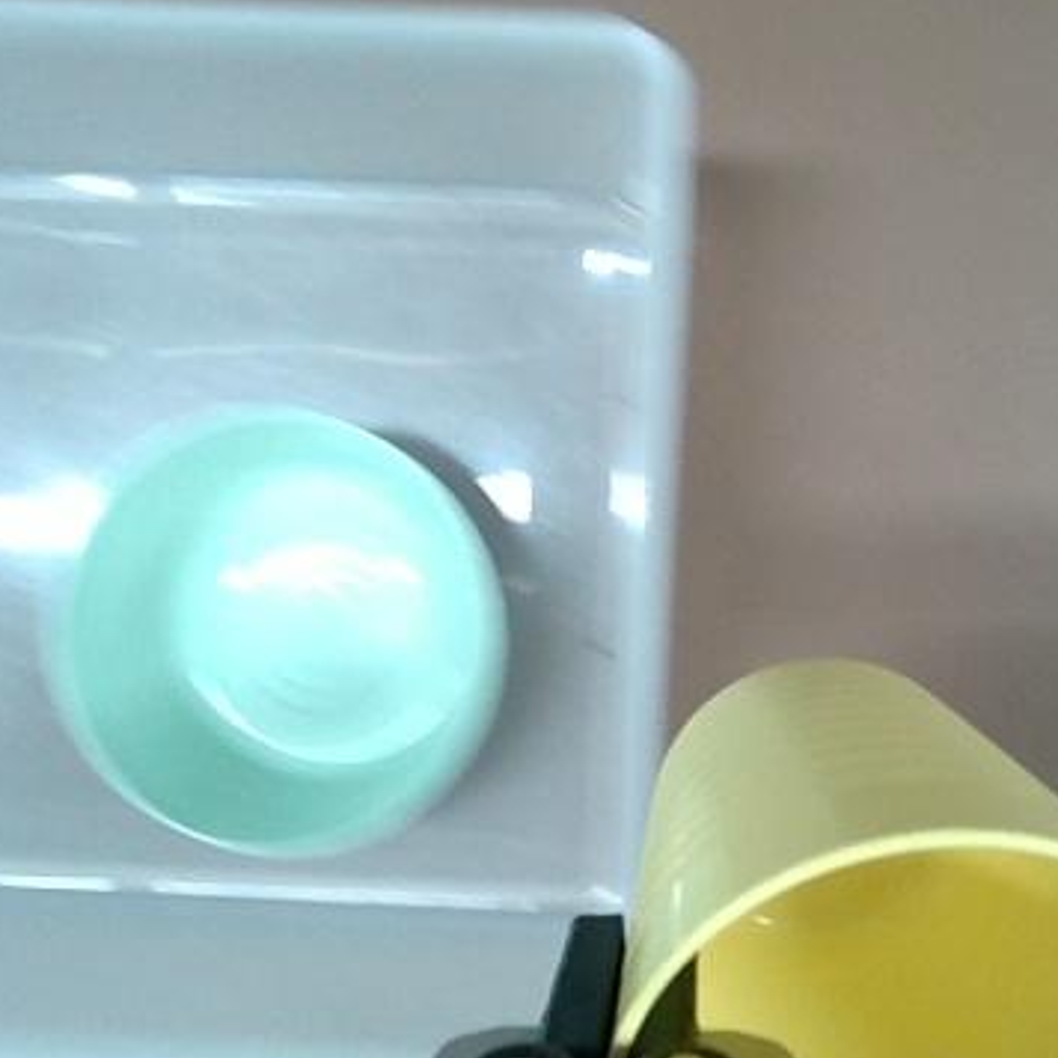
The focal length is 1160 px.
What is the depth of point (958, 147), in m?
0.35
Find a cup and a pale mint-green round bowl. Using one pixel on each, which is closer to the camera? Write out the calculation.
Cup: at (881, 893), depth ≈ 21.3 cm
Pale mint-green round bowl: at (280, 628), depth ≈ 35.4 cm
Depths: 21.3 < 35.4
Closer: cup
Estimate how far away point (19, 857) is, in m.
0.36
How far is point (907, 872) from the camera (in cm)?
21.3
